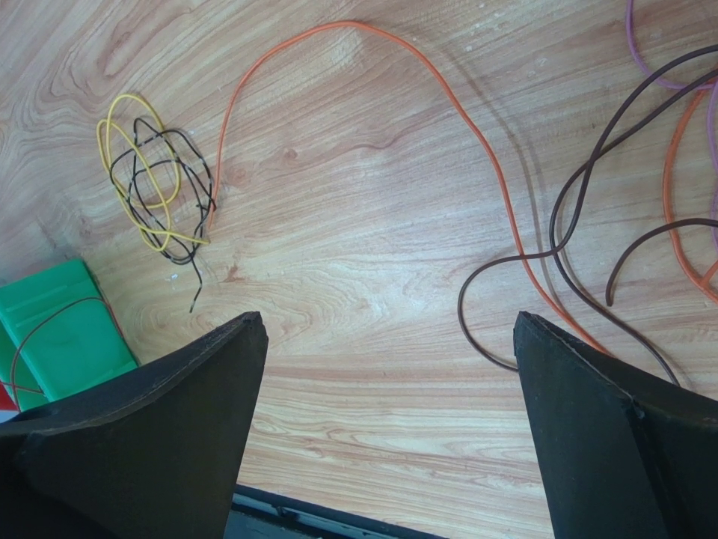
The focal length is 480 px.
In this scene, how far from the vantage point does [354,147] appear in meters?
0.233

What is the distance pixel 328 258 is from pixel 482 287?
0.092 metres

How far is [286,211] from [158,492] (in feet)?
0.679

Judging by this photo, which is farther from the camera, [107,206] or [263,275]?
[107,206]

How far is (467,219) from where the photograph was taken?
211 mm

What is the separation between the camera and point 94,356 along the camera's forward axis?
0.451m

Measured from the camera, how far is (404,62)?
200 mm

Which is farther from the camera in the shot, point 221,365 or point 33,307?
point 33,307

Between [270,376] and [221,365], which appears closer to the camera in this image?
[221,365]

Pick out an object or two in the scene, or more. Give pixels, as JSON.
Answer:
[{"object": "thin purple cable", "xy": [712, 136]}, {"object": "orange cable", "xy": [493, 157]}, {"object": "dark brown cable", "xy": [556, 220]}]

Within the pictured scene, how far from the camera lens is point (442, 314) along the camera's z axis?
0.789 ft

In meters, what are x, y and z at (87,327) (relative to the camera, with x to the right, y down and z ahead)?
(-0.245, 0.052, 0.450)

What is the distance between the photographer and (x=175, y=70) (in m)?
0.289

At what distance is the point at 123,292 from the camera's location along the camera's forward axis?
0.451m

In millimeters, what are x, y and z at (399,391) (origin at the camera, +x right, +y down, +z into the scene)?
(24, 72, 282)

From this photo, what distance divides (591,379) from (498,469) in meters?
0.195

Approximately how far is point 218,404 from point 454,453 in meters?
0.201

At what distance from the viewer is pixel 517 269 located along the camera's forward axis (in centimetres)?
20.6
